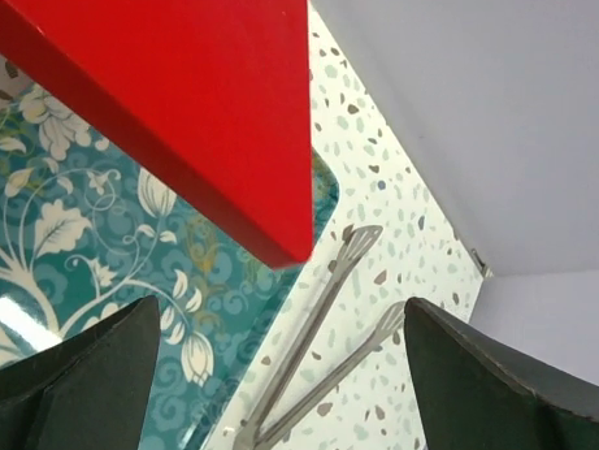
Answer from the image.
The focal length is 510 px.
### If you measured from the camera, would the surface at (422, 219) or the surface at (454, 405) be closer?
The surface at (454, 405)

